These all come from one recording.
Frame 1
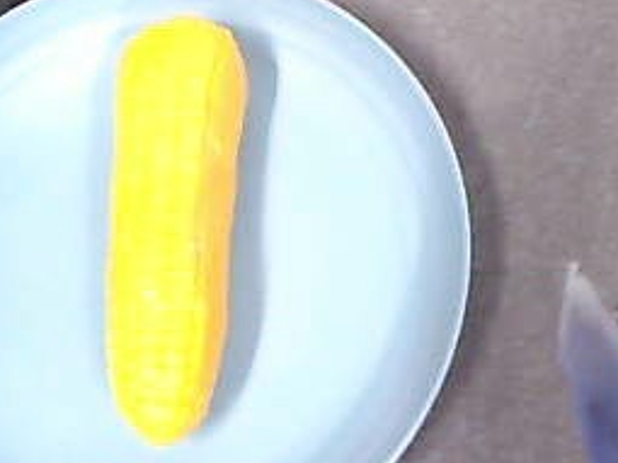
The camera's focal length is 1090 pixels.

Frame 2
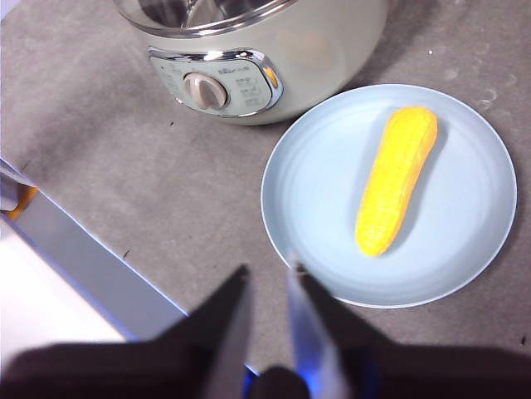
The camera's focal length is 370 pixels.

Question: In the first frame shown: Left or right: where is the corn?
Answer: left

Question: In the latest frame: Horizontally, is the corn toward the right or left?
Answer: right

